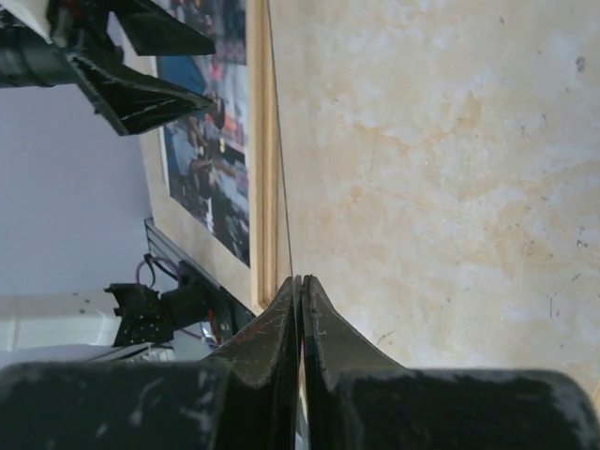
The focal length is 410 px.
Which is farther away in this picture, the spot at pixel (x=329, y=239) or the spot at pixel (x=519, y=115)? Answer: the spot at pixel (x=329, y=239)
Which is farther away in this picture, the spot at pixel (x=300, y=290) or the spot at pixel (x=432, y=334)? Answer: the spot at pixel (x=432, y=334)
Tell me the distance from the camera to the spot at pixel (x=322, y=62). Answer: 0.309 m
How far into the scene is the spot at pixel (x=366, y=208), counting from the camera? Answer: 0.309 m
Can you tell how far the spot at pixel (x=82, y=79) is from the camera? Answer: 0.304 m
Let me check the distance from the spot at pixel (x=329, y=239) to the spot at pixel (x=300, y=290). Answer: 0.233 m
